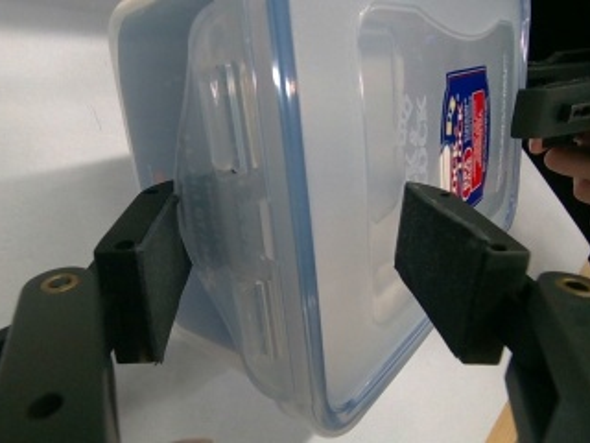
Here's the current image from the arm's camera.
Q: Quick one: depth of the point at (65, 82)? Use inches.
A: 6.3 inches
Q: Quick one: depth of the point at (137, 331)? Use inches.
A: 3.0 inches
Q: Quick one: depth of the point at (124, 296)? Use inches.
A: 3.0 inches
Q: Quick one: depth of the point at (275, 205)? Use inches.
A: 3.4 inches
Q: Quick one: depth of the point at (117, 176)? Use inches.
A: 6.1 inches
